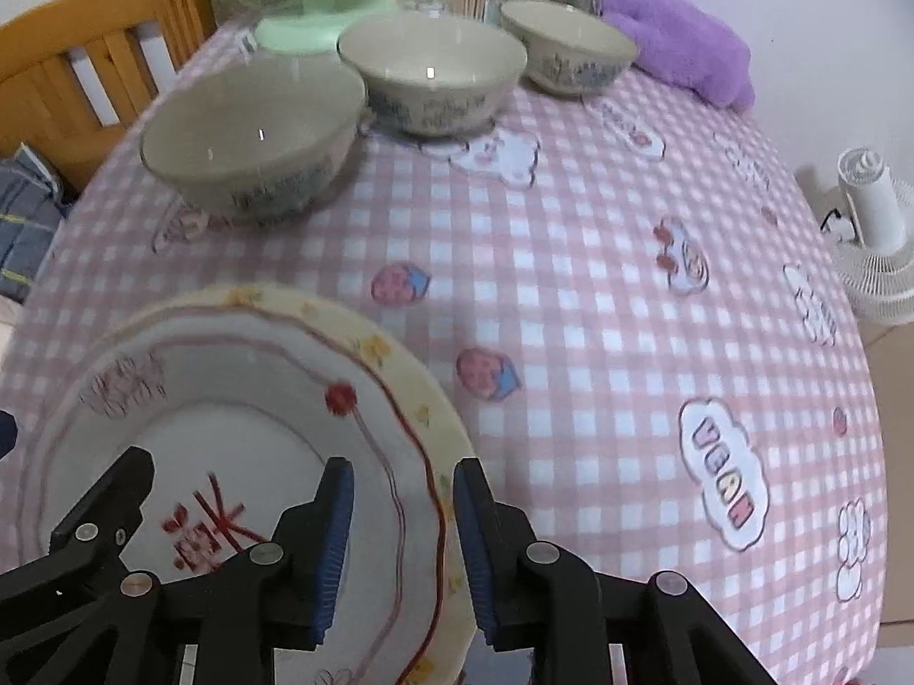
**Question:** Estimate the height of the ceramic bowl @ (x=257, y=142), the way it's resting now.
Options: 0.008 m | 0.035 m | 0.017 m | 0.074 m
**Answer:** 0.074 m

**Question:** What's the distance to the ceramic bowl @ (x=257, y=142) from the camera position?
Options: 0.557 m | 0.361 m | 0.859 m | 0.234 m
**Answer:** 0.234 m

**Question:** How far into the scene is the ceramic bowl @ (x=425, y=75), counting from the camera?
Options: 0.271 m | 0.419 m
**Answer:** 0.271 m

